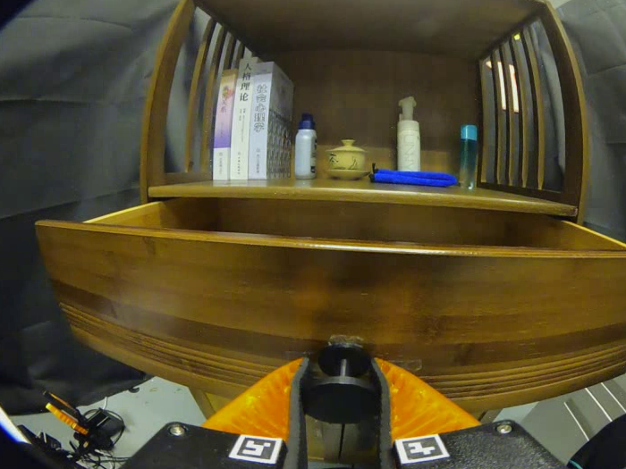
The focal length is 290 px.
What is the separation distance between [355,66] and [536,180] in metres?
0.469

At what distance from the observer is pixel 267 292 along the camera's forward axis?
0.460 ft

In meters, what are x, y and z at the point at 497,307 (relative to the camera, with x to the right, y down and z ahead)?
(0.091, 0.042, 0.121)

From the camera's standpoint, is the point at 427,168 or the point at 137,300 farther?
the point at 427,168

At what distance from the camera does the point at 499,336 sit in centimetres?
12.4

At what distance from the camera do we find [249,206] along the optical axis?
41.1 centimetres

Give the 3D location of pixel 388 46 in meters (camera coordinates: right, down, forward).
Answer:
(0.154, -0.482, 0.502)

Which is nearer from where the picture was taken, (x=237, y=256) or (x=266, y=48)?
(x=237, y=256)

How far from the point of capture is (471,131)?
46.3 cm

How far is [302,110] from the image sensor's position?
0.597 m

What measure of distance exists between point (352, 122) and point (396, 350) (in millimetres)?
570

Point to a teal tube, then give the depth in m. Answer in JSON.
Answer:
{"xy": [467, 154], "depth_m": 0.483}

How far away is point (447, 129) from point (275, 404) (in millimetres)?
649

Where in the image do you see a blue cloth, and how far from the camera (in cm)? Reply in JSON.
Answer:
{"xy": [415, 177], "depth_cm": 44.1}

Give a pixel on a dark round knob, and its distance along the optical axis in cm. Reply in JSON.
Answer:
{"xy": [340, 390], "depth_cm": 10.8}

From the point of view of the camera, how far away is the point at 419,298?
5.00 inches

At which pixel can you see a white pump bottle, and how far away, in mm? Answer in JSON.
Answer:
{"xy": [407, 136], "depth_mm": 499}

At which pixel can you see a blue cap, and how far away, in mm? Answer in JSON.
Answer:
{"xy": [307, 122], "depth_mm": 494}

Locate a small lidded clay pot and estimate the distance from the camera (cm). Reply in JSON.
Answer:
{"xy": [348, 160], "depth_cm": 49.5}

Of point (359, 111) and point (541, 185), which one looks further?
point (359, 111)

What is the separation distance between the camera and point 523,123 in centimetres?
34.9

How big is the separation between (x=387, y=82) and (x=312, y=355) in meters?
0.634

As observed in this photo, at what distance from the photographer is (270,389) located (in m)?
0.107
